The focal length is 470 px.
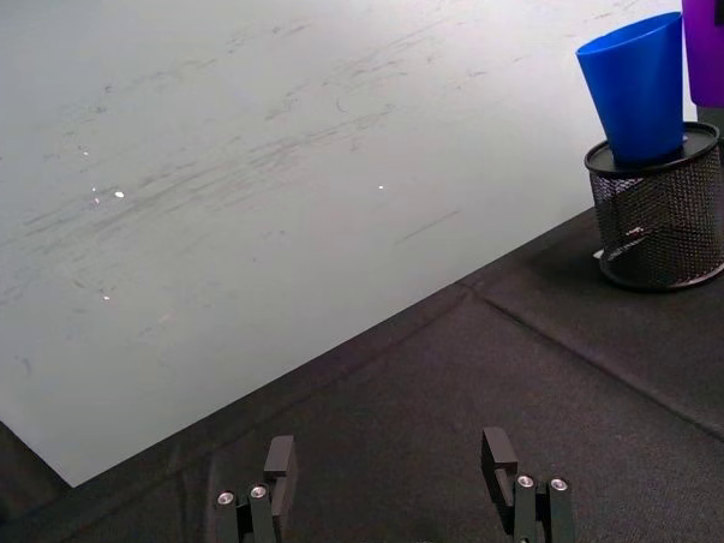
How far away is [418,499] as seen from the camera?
27.4 cm

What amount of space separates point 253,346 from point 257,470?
397mm

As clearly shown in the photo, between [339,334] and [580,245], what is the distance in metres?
0.43

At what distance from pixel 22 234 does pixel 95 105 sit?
0.19 meters

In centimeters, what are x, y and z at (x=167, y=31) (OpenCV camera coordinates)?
(-23.3, -28.7, 56.0)

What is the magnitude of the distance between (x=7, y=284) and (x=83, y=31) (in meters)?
0.33

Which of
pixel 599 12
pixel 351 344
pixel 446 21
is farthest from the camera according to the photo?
pixel 599 12

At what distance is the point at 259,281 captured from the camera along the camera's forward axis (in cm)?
69.8

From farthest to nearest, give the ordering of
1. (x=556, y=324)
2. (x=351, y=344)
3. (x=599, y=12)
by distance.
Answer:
(x=599, y=12) → (x=351, y=344) → (x=556, y=324)

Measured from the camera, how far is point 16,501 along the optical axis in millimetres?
625

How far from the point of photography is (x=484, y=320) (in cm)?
39.7

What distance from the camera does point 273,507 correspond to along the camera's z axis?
144 millimetres

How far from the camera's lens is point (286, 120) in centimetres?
63.2

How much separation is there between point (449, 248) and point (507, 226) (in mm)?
109

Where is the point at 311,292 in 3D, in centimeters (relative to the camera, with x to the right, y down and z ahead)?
(-7.7, 3.2, 72.8)

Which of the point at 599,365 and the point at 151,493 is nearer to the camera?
the point at 599,365

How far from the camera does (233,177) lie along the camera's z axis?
63.8 cm

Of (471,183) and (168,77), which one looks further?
(471,183)

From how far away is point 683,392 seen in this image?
265 millimetres

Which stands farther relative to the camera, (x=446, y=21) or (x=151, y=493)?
(x=446, y=21)

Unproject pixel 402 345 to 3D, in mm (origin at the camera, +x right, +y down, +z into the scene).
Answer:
(35, 64, 410)

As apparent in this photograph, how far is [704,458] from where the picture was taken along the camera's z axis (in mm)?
229

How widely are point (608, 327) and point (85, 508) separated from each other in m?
0.42
